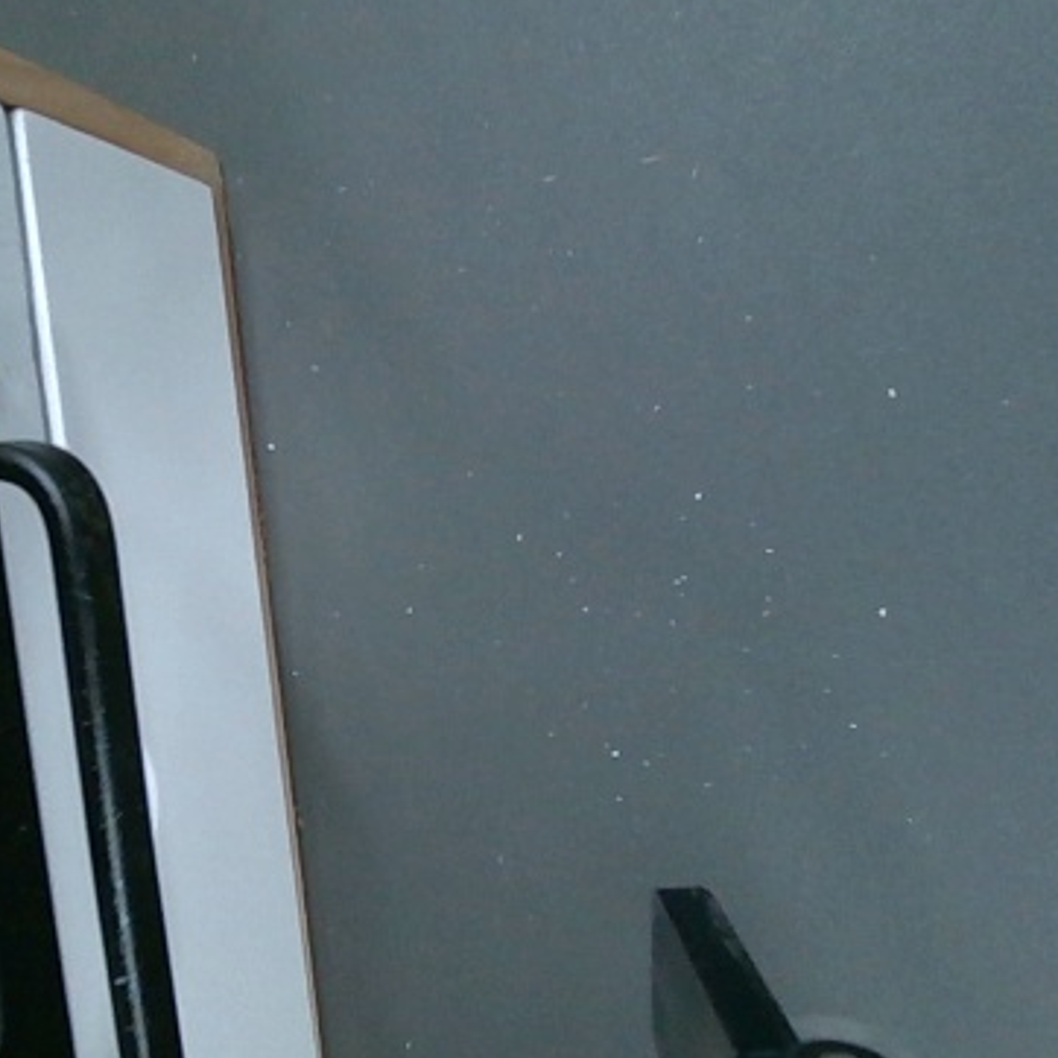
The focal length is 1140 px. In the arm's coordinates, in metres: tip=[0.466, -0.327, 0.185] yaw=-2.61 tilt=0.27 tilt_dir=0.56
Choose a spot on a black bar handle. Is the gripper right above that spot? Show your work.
Black bar handle: at (112, 816)
Going straight down, the gripper lands at: (528, 680)
Offset right in the picture ≈ -0.050 m
Offset up in the picture ≈ 0.010 m (measured parallel to the ground, though from here the point appears below the landing spot)
Picture right, in the arm's axes = (cos(yaw), sin(yaw)) = (cos(-2.61), sin(-2.61)) = (-0.862, -0.507)
Picture up, in the arm's axes = (-sin(yaw), cos(yaw)) = (0.507, -0.862)
Move = offset right × picture right + offset up × picture up = -0.050 × (-0.862, -0.507) + 0.010 × (0.507, -0.862) = (0.048, 0.017) m
Goal = tip + move = (0.466, -0.327) + (0.048, 0.017) = (0.514, -0.310) m
Length of the move = √(0.048² + 0.017²) = 0.051 m
Lined up (within 0.02 m)? 0.051 ≥ 0.02, so no
